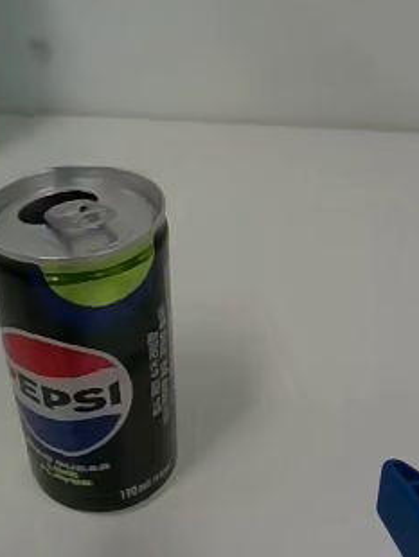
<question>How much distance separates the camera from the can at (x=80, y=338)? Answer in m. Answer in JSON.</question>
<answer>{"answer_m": 0.189}</answer>
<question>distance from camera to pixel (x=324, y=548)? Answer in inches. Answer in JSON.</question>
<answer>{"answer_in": 8.7}</answer>
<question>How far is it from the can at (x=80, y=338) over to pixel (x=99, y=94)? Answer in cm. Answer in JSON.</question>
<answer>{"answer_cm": 35.8}</answer>
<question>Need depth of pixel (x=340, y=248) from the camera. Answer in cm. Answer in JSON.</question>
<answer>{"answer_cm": 36.5}</answer>
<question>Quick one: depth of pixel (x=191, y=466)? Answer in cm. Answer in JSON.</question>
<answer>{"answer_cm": 24.7}</answer>
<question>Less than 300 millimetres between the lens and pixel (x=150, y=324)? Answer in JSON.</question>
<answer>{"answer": true}</answer>
